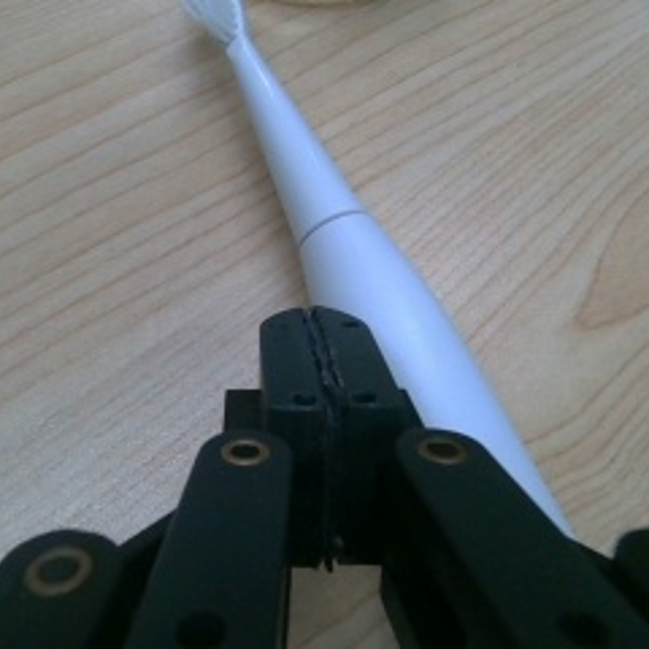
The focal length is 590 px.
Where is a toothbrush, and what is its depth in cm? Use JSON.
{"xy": [350, 231], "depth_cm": 10.6}
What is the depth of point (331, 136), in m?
0.146
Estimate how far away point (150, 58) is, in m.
0.154
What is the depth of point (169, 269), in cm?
12.9
